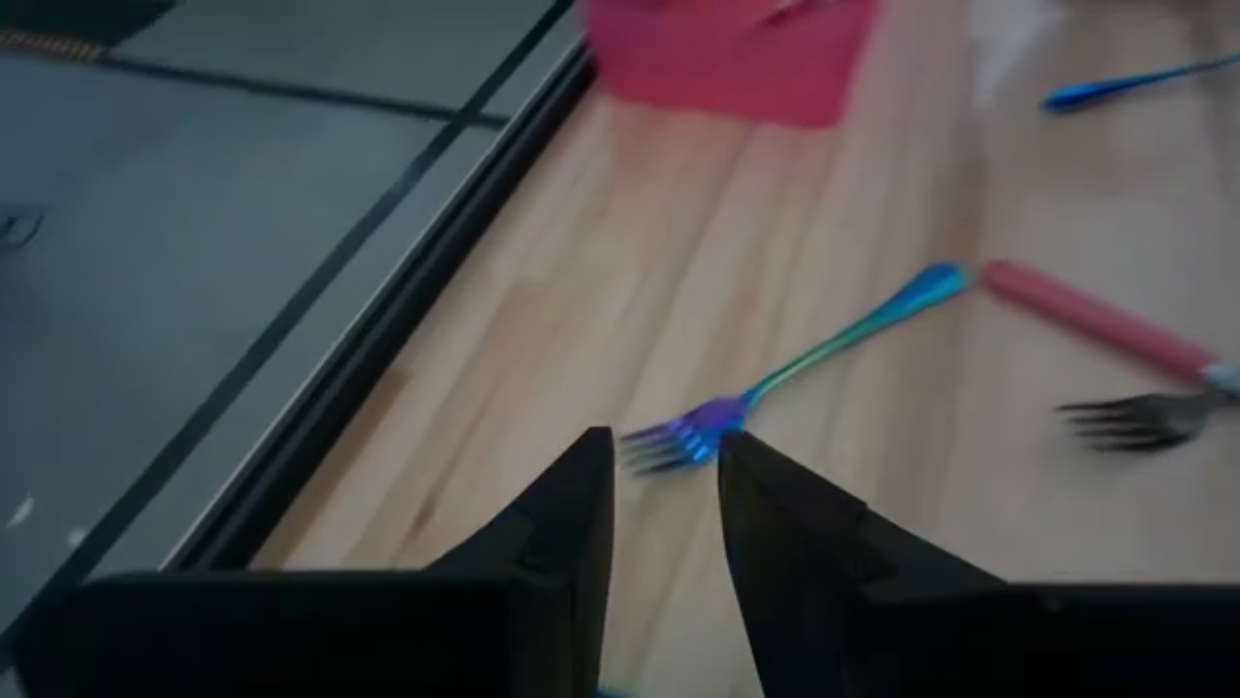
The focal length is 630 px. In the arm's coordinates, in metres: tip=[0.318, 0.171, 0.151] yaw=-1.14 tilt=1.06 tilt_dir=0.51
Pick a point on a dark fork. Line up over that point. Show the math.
Dark fork: at (1151, 423)
Going straight down, the gripper lands at: (719, 683)
Gap right in the image ≈ 0.191 m
Gap up in the image ≈ 0.090 m
Image right, in the arm's axes = (cos(yaw), sin(yaw)) = (cos(-1.14), sin(-1.14)) = (0.418, -0.909)
Image up, in the arm's axes = (-sin(yaw), cos(yaw)) = (0.909, 0.418)
Move = gap right · image right + gap up · image up = 0.191 · (0.418, -0.909) + 0.090 · (0.909, 0.418) = (0.162, -0.136) m
Target = tip + move = (0.318, 0.171) + (0.162, -0.136) = (0.480, 0.035) m
Length of the move = √(0.162² + (-0.136)²) = 0.212 m
Lined up before moving (within 0.02 m)? 0.212 ≥ 0.02, so no
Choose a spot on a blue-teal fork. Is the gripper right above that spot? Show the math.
Blue-teal fork: at (673, 444)
Going straight down, the gripper lands at: (719, 683)
Gap right in the image ≈ -0.011 m
Gap up in the image ≈ 0.096 m
Image right, in the arm's axes = (cos(yaw), sin(yaw)) = (cos(-1.14), sin(-1.14)) = (0.418, -0.909)
Image up, in the arm's axes = (-sin(yaw), cos(yaw)) = (0.909, 0.418)
Move = gap right · image right + gap up · image up = -0.011 · (0.418, -0.909) + 0.096 · (0.909, 0.418) = (0.083, 0.050) m
Target = tip + move = (0.318, 0.171) + (0.083, 0.050) = (0.401, 0.221) m
Length of the move = √(0.083² + 0.050²) = 0.097 m
Lined up (within 0.02 m)? 0.097 ≥ 0.02, so no
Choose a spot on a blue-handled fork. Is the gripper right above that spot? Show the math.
Blue-handled fork: at (1070, 97)
Going straight down, the gripper lands at: (719, 683)
Gap right in the image ≈ 0.250 m
Gap up in the image ≈ 0.313 m
Image right, in the arm's axes = (cos(yaw), sin(yaw)) = (cos(-1.14), sin(-1.14)) = (0.418, -0.909)
Image up, in the arm's axes = (-sin(yaw), cos(yaw)) = (0.909, 0.418)
Move = gap right · image right + gap up · image up = 0.250 · (0.418, -0.909) + 0.313 · (0.909, 0.418) = (0.389, -0.096) m
Target = tip + move = (0.318, 0.171) + (0.389, -0.096) = (0.707, 0.075) m
Length of the move = √(0.389² + (-0.096)²) = 0.401 m
Lined up (within 0.02 m)? 0.401 ≥ 0.02, so no
